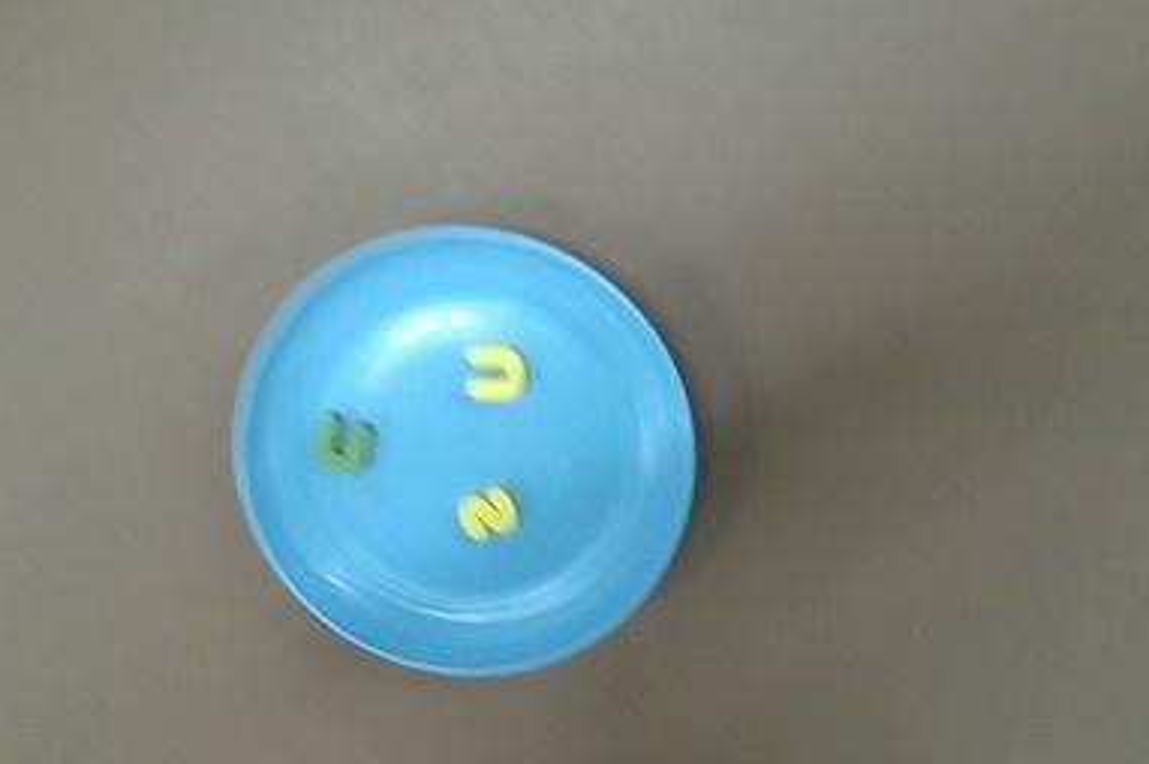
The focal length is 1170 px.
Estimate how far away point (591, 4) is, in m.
0.481
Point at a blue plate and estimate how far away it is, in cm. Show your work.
Location: (461, 431)
Edge pixels: (236, 451), (693, 451)
Apparent size = 693 - 236 = 457 px
True size ≈ 19.8 cm
Distance from the camera = focal length · true size / apparent size = 1170 · 19.8 / 457 = 50.7 cm
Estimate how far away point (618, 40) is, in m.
0.483
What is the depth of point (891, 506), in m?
0.513
